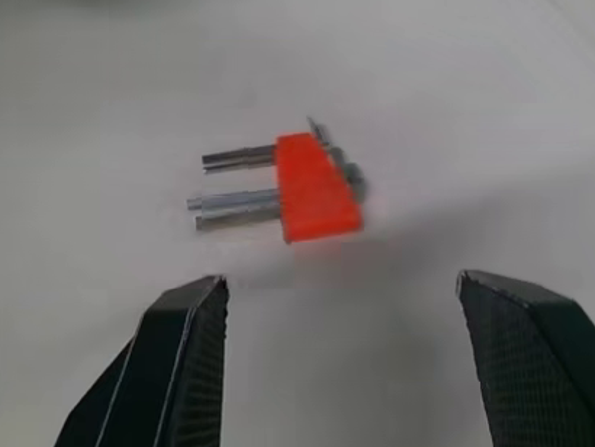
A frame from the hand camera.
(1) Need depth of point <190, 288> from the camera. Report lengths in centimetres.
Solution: Approximately 8.8cm.
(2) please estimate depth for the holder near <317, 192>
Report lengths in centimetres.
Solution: Roughly 22.1cm.
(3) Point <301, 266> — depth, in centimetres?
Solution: Around 20.3cm.
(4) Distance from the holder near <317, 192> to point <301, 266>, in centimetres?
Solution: Somewhere around 3.3cm.
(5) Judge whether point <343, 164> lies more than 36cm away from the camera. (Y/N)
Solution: N
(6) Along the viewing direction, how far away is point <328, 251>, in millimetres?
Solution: 208mm or so.
